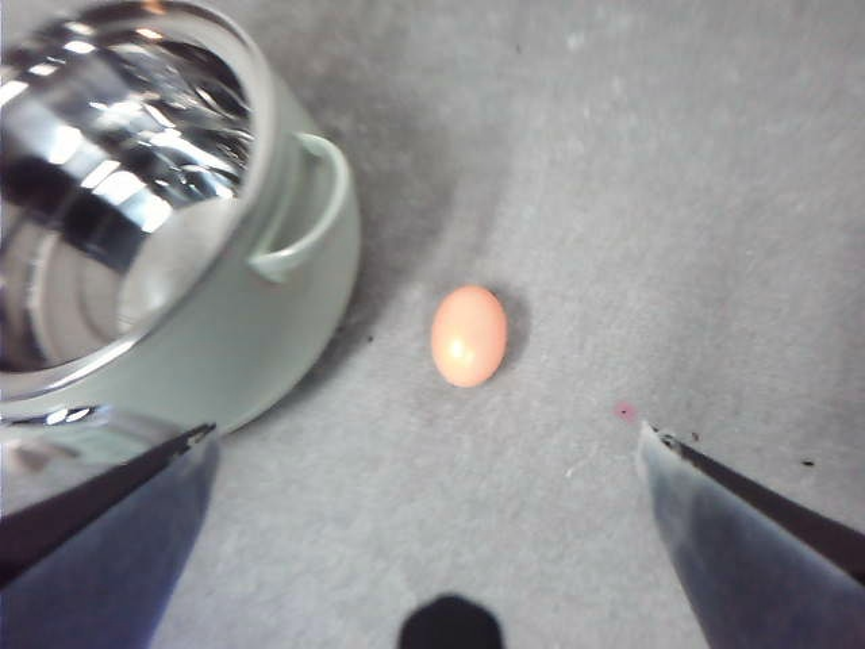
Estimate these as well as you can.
By my estimate, the egg is 328 millimeters from the camera.
The true width of the egg is 42 millimeters.
